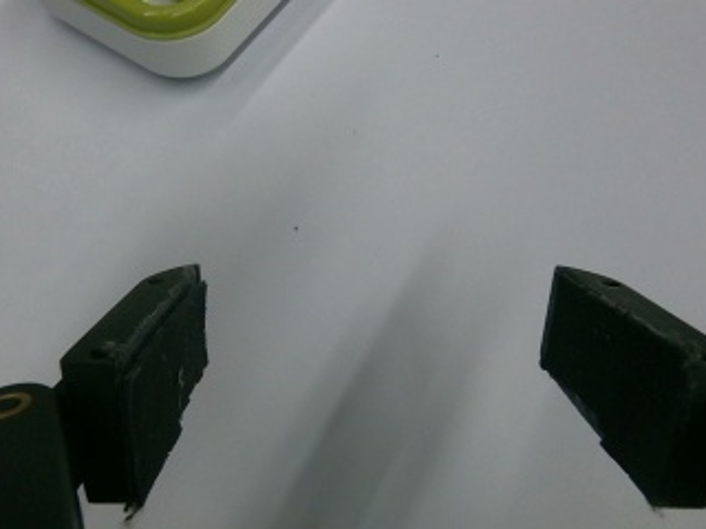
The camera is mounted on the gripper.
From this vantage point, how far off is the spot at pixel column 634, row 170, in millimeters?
188
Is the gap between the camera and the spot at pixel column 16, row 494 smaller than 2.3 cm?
No.
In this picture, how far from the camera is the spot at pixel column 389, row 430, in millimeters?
152
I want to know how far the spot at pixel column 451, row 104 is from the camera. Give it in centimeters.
19.6
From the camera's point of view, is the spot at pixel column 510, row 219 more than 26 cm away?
No.
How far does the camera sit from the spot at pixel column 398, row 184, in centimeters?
18.3
